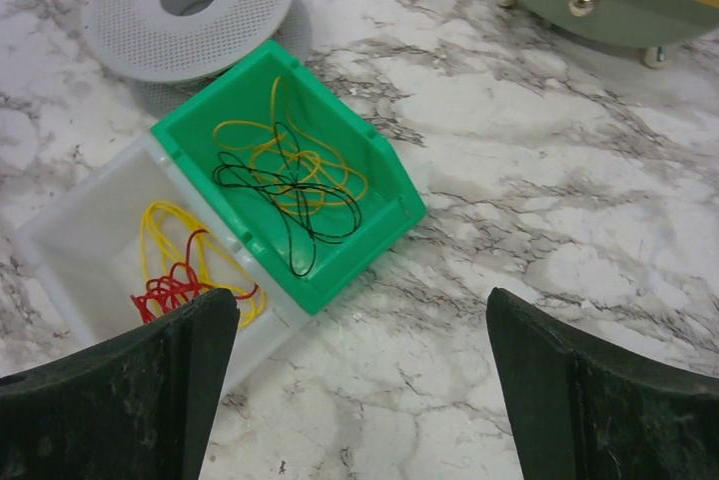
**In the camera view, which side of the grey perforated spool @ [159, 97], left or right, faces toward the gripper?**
Right

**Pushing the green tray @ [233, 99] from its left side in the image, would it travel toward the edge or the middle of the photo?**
The middle

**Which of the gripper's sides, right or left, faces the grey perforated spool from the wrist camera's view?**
Left

